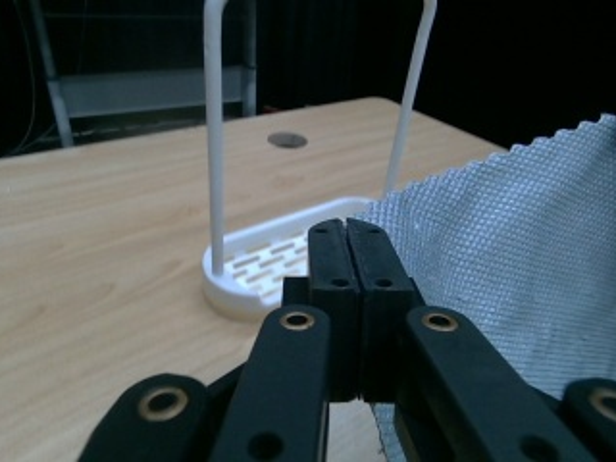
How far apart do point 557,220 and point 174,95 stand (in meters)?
1.659

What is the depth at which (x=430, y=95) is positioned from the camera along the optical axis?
1491 mm

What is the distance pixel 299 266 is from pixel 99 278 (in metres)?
0.141

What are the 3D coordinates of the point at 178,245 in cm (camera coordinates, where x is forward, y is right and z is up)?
(32.8, -10.2, -1.1)

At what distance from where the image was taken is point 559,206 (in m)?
0.203

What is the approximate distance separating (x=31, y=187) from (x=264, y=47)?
79.71 inches

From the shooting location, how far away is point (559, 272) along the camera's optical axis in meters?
0.209

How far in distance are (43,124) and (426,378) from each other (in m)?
2.022

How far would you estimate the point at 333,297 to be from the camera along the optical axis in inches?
3.11

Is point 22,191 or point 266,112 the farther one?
point 266,112

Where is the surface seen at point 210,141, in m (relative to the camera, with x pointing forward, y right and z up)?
(0.214, -0.050, 0.046)

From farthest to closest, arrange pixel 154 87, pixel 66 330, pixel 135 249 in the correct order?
pixel 154 87 → pixel 135 249 → pixel 66 330

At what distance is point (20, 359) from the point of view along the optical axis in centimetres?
23.2

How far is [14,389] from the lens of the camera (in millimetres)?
216

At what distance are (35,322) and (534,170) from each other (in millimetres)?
293

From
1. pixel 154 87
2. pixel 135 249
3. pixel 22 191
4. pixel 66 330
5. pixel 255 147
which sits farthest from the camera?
pixel 154 87

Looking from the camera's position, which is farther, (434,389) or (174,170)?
(174,170)

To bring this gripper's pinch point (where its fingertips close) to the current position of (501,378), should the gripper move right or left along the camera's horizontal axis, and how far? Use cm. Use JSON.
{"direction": "right", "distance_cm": 1.9}

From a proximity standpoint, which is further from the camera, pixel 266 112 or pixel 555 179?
pixel 266 112

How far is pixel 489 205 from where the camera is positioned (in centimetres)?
19.2

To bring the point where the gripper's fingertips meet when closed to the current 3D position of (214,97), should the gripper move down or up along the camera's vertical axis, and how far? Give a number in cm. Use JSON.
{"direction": "up", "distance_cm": 7.2}

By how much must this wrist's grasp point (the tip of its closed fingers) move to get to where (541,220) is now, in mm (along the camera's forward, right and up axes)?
(87, 104, 13)

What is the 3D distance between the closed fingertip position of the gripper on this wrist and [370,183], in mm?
342

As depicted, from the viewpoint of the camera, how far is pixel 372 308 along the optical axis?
0.257ft

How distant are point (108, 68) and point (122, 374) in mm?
1881

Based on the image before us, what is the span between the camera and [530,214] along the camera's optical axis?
197 millimetres

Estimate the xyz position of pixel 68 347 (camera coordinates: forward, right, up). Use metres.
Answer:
(0.241, -0.140, -0.068)
